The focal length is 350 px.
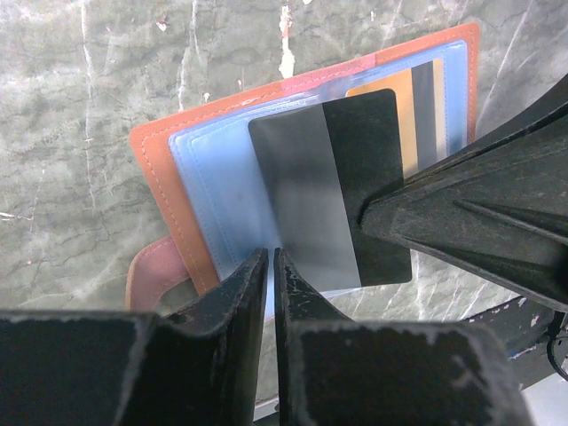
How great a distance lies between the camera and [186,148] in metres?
0.125

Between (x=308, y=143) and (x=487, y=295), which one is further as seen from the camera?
(x=487, y=295)

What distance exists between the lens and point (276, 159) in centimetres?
13.6

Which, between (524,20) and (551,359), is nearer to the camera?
(524,20)

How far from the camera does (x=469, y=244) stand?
132 millimetres

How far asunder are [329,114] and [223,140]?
41 mm

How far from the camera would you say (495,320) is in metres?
0.273

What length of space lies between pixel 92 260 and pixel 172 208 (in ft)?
0.114

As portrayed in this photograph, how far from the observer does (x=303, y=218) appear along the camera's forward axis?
147 mm

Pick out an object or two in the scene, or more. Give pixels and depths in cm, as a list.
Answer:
- dark card (355, 178): 13.9 cm

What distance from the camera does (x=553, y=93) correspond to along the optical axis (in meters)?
0.124

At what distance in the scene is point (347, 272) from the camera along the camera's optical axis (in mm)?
162

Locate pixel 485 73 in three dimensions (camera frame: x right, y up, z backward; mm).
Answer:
(105, 74, -178)

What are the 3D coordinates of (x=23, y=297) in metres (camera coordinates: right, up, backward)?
(-0.092, -0.029, -0.122)

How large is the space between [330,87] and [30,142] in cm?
10.7

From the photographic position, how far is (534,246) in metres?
0.126

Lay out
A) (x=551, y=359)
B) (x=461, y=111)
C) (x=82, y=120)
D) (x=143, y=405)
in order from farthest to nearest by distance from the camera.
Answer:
(x=551, y=359), (x=461, y=111), (x=82, y=120), (x=143, y=405)

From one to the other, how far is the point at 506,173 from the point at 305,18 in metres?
0.091
